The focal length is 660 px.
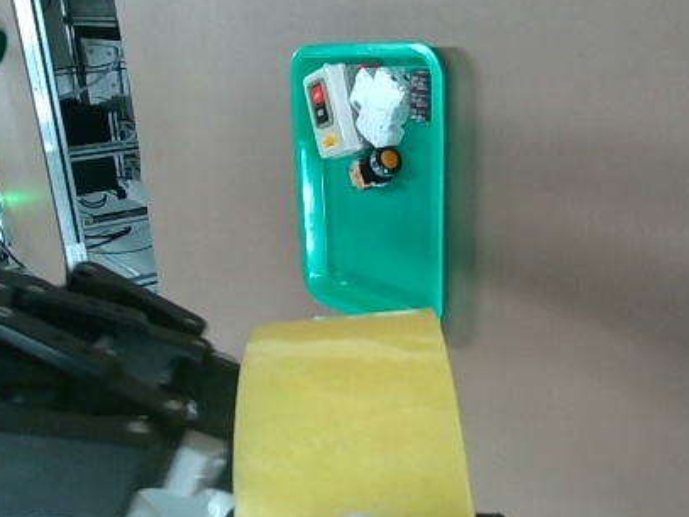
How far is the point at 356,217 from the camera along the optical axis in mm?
857

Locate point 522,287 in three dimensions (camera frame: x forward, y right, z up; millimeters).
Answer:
(670, 186, -30)

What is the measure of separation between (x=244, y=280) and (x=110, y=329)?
877mm

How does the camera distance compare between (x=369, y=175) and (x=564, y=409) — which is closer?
(x=564, y=409)

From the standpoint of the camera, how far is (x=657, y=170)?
0.530 meters

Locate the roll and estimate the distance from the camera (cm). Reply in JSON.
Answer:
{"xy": [354, 492], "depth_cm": 15.9}

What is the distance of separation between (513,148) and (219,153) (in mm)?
605

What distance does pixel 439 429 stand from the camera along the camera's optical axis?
0.165 metres

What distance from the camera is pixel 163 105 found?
1236 millimetres

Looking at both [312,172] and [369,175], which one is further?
[312,172]

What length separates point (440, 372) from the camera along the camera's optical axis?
0.178m

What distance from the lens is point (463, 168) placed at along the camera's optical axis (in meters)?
0.701

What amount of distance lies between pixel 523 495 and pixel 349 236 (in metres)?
0.393

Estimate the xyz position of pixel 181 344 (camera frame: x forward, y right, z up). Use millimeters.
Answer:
(274, -66, -36)

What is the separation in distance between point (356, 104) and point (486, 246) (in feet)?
0.723

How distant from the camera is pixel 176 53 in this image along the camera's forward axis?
3.781ft

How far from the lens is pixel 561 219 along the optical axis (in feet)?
2.025

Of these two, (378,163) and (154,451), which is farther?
(378,163)
